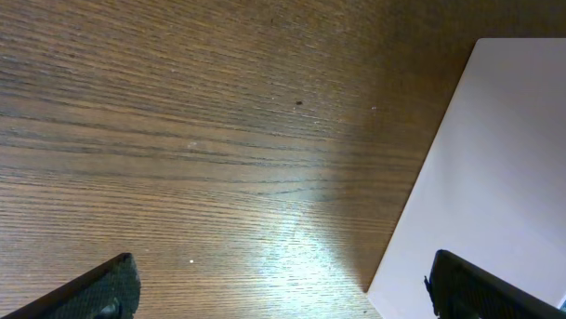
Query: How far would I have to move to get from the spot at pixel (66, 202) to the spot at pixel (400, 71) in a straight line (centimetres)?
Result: 17.8 centimetres
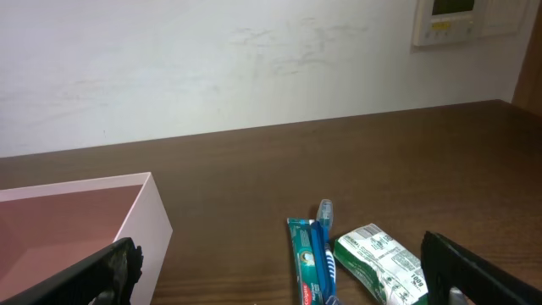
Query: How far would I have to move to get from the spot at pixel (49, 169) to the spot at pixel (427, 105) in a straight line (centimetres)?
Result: 82.6 centimetres
